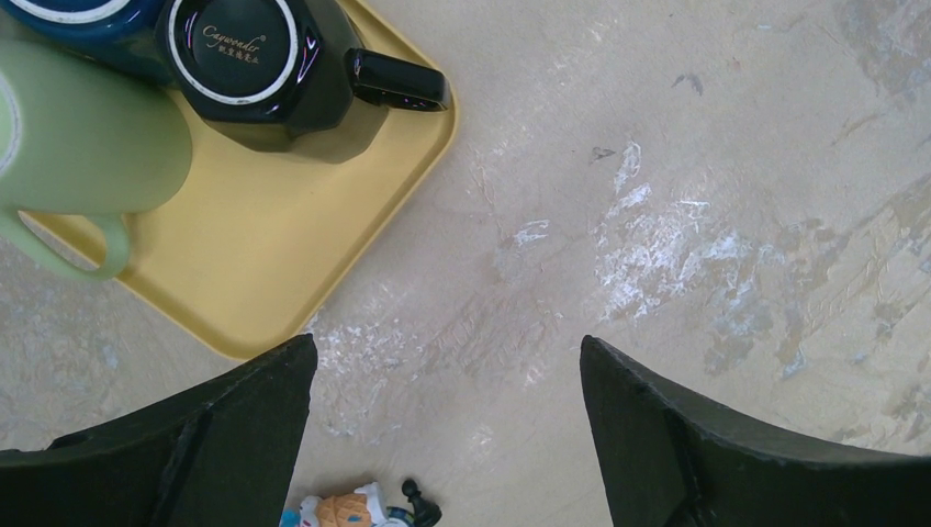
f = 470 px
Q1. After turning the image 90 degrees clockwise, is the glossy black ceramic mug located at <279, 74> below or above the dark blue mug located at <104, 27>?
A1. Below

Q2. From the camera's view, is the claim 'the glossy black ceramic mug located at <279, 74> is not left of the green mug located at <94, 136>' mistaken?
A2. No

